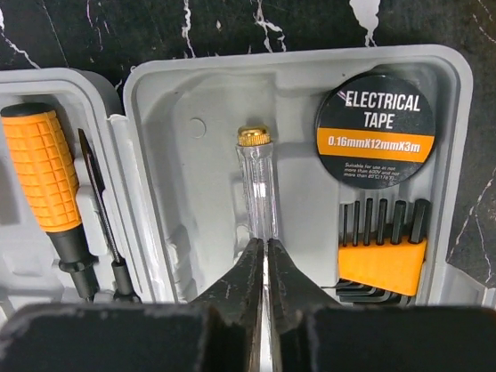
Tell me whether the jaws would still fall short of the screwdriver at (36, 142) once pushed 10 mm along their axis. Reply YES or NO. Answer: YES
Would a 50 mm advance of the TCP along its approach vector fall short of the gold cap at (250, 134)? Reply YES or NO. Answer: NO
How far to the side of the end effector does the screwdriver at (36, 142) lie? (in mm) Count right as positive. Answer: -94
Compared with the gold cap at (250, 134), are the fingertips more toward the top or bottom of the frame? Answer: bottom
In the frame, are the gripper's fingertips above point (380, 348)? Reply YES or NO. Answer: YES
